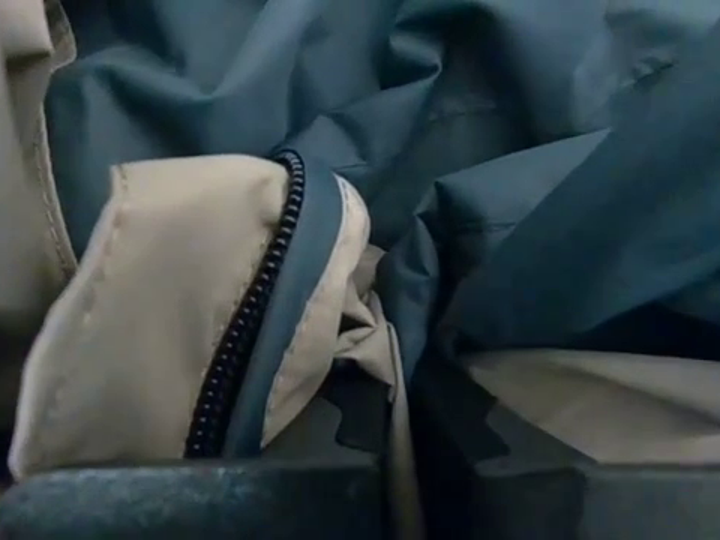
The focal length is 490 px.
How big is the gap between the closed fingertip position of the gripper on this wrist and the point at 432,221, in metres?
0.032

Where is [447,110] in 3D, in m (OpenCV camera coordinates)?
(0.023, -0.041, 0.126)

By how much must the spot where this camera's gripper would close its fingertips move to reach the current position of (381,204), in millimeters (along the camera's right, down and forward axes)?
(-2, -35, 10)

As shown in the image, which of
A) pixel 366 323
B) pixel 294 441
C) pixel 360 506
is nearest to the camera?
pixel 360 506

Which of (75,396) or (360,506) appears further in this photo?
(75,396)

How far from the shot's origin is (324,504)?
35 millimetres

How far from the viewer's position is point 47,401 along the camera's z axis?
0.239ft

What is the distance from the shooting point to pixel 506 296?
0.101m

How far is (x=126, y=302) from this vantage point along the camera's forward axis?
0.252ft

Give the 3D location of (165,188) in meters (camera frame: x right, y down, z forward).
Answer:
(-0.033, -0.014, 0.080)

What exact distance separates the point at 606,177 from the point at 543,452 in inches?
2.24

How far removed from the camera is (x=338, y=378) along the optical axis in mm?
81

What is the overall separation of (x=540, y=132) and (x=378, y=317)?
0.222 feet

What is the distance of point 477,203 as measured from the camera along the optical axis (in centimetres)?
10.8

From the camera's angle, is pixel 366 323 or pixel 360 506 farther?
pixel 366 323

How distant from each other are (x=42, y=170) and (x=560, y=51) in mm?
123

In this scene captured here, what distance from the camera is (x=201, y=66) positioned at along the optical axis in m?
0.112

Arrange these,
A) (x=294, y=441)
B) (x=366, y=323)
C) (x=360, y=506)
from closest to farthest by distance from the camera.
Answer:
(x=360, y=506) → (x=294, y=441) → (x=366, y=323)

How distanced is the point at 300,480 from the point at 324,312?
0.167ft

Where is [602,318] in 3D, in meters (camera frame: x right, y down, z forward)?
(0.049, 0.010, 0.100)

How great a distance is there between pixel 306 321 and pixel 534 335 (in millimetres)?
50

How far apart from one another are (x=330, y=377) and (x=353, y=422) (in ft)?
0.055

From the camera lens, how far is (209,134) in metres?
0.105

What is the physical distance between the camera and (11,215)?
0.301 feet

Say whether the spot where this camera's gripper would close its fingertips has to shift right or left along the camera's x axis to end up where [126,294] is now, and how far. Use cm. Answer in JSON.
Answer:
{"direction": "left", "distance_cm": 4.5}
